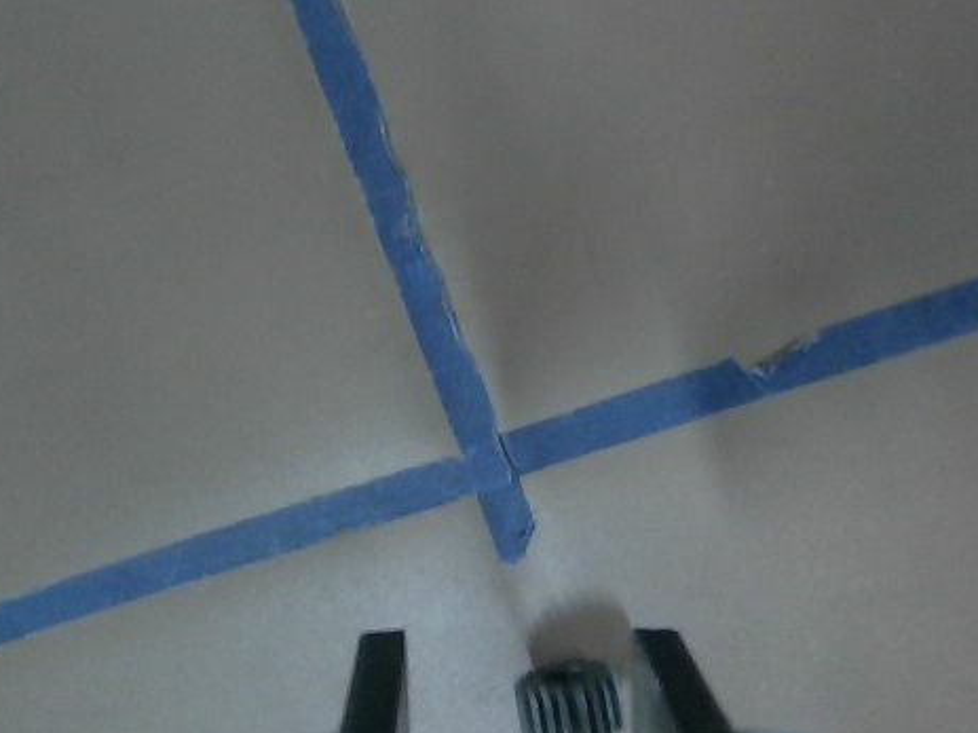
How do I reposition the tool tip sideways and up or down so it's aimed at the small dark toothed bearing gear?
0.5 inches right and 0.9 inches down.
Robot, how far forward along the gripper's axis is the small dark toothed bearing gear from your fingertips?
1.8 inches.
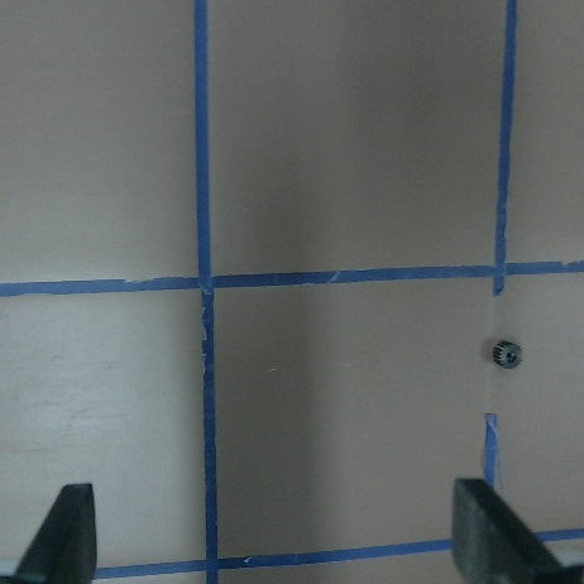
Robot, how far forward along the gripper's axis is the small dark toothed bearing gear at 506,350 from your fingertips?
12.7 inches.
